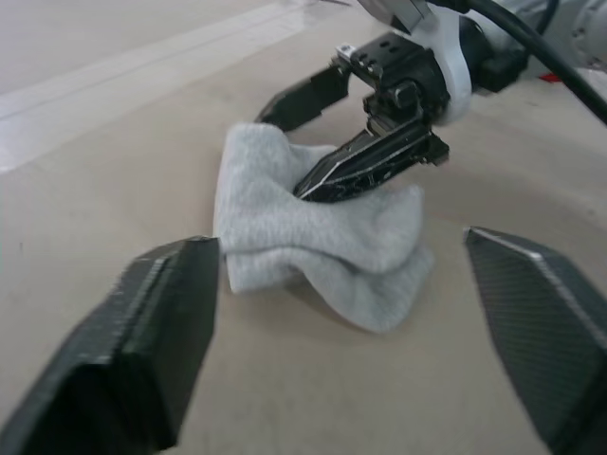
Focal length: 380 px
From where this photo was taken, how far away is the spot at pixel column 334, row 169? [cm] 18.1cm.
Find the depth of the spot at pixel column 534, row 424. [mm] 73mm.
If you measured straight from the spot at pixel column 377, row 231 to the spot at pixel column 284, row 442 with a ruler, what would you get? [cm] 9.7cm.
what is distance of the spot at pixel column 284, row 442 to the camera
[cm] 12.9cm.
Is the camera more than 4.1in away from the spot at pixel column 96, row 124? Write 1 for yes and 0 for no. 1
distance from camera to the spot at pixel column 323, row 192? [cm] 18.1cm.
